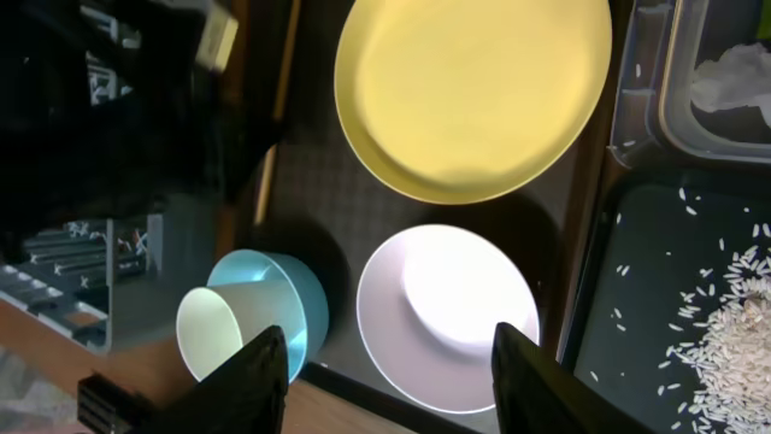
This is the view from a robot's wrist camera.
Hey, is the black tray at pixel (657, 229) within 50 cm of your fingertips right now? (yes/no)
Yes.
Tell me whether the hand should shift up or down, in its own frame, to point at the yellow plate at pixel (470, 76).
up
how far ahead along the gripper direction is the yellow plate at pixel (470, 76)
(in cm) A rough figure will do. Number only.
21
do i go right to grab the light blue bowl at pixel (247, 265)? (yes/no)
No.
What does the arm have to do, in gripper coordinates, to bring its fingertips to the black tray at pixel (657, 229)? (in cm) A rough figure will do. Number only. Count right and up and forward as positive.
[16, -3, 13]
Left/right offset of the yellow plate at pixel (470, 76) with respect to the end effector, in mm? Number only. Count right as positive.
59
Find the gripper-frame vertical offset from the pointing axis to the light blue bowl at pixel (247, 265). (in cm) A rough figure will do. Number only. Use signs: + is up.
-11
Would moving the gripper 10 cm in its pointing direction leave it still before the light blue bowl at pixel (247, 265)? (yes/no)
Yes.
